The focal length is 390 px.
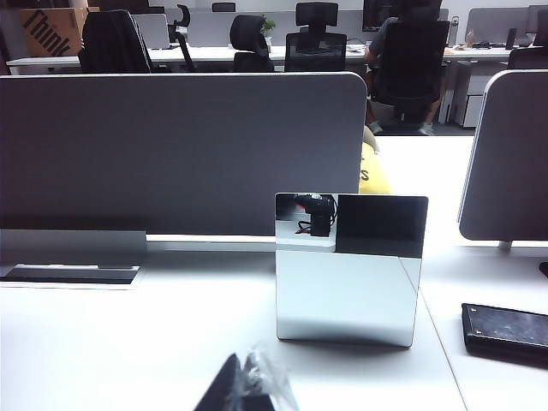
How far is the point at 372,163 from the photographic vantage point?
1.024 metres

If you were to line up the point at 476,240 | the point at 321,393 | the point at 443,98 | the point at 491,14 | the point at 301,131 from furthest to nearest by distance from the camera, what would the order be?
the point at 443,98, the point at 491,14, the point at 476,240, the point at 301,131, the point at 321,393

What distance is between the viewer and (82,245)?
2.585 ft

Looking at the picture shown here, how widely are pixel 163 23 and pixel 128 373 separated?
4.311 meters

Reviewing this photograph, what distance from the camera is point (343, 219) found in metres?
0.508

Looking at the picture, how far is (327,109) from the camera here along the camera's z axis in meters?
0.674

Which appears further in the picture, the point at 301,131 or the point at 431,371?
the point at 301,131

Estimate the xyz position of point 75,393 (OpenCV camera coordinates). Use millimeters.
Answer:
(-265, 247, 510)

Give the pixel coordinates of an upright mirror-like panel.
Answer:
(350, 268)

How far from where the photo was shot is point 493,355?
55.0cm

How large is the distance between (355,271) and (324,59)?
270.2 cm

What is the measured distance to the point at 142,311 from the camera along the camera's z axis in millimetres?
647

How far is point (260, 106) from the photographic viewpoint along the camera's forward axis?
26.67 inches

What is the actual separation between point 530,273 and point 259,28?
134.6cm

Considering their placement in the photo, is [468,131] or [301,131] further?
[468,131]

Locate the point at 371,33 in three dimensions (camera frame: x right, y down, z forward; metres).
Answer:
(0.907, -1.676, 3.845)

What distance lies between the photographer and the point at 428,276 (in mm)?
710

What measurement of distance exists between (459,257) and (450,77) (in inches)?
156.30
